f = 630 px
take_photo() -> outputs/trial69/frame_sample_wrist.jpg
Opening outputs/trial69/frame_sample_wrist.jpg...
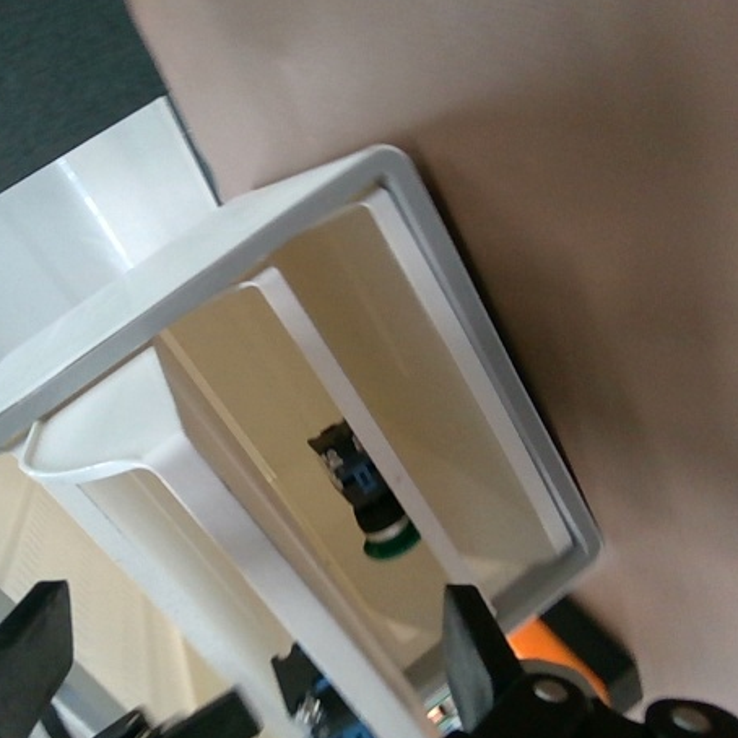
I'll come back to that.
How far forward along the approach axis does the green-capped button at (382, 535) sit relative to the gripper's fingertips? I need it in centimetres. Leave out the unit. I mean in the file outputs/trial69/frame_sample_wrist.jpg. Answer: 18.5
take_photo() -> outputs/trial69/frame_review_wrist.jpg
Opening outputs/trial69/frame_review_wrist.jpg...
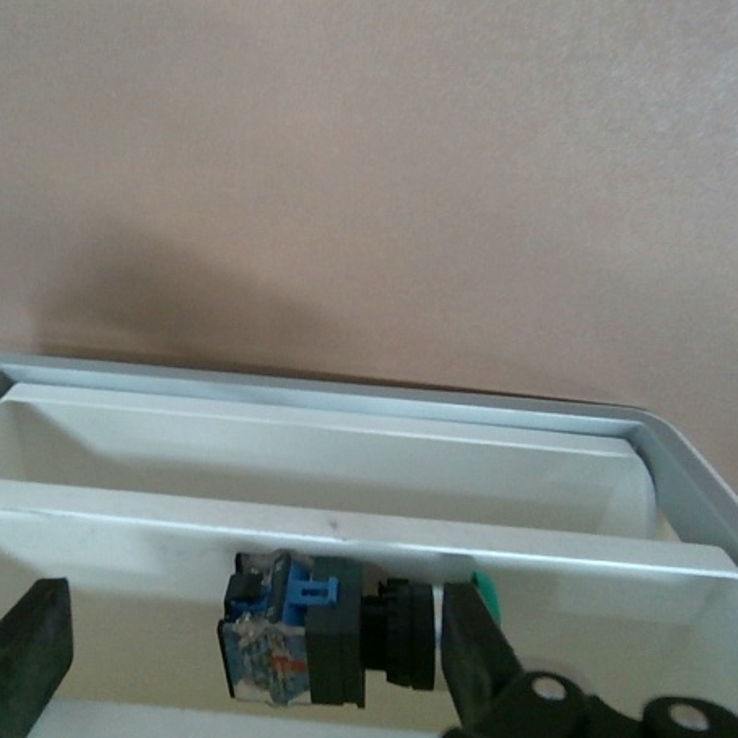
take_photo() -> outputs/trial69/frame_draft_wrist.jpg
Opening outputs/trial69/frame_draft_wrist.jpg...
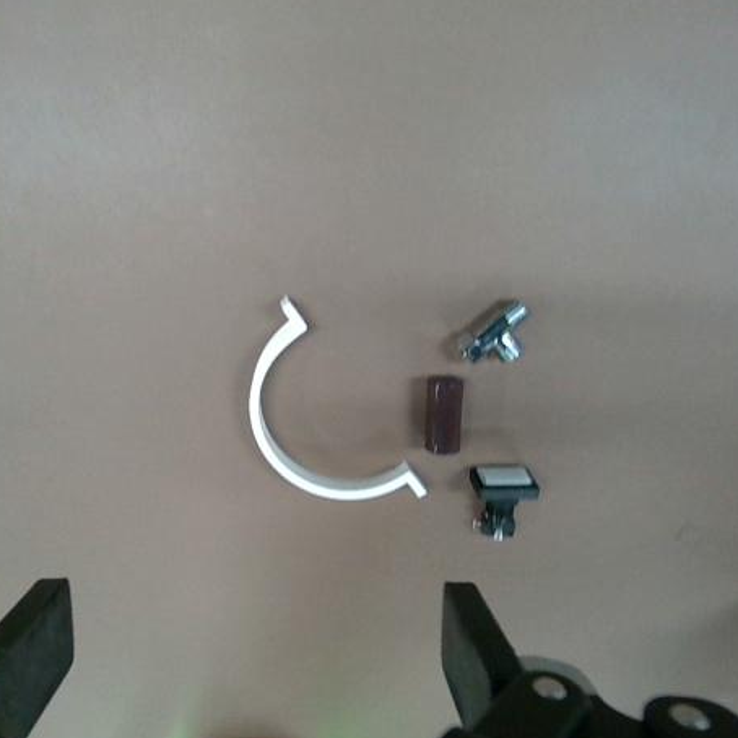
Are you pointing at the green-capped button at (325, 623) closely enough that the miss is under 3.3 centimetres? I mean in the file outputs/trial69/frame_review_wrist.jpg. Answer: yes
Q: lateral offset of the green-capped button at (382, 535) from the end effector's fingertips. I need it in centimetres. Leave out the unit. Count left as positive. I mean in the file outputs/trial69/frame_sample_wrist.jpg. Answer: -5.8
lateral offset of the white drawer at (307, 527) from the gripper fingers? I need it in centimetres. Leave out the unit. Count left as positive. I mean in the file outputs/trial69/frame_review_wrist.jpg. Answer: -1.4
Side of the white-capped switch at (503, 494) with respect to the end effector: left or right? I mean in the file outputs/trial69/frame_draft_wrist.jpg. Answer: right
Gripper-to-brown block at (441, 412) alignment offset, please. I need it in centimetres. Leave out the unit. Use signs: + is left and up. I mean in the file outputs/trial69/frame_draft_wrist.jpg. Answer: [-12.7, +0.5]
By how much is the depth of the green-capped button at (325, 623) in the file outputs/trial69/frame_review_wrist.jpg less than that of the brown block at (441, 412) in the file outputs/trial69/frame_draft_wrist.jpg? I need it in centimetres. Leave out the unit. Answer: 34.0
